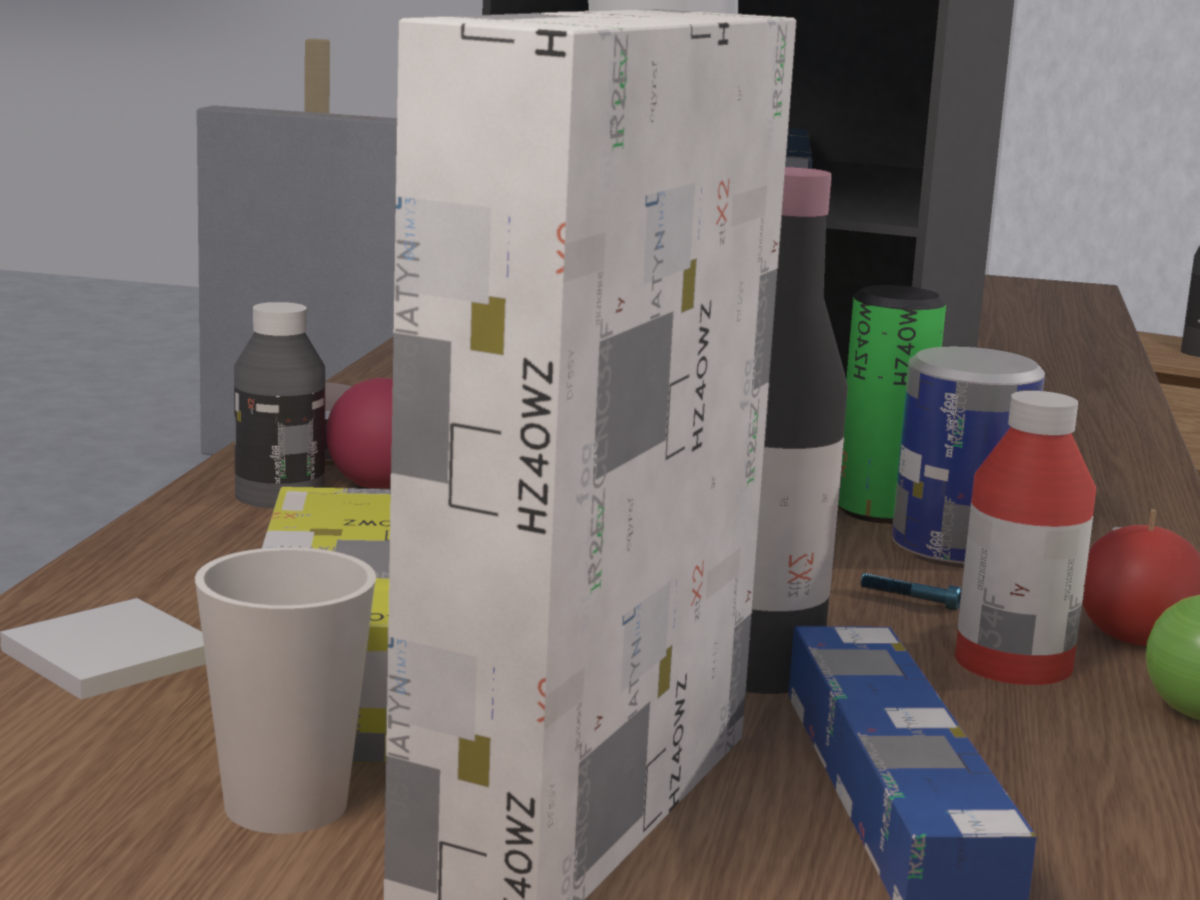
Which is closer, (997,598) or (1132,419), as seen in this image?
(997,598)

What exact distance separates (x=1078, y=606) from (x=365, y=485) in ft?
1.410

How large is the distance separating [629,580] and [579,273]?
126 millimetres

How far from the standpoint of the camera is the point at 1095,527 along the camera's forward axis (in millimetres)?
1084

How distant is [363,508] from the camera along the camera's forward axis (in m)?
0.858

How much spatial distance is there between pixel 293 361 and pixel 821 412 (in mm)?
361

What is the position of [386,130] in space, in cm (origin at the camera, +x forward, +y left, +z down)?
(374.4, 44.0, -65.8)

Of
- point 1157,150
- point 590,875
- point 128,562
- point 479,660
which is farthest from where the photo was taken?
point 1157,150

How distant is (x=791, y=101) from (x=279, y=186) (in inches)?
101.92

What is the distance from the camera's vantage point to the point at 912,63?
1346 mm

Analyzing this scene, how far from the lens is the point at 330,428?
1066 mm

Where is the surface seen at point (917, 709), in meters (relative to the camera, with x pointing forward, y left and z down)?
(0.725, -0.127, 0.103)

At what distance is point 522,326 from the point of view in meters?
0.550

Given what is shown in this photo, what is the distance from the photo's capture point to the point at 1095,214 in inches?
219.46

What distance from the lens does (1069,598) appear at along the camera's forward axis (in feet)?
2.750

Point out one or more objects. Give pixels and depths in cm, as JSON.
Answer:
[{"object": "bottle", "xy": [278, 407], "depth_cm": 102.7}, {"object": "cup", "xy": [285, 680], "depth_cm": 64.9}]

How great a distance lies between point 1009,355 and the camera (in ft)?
3.339

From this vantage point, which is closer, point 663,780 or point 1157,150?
point 663,780
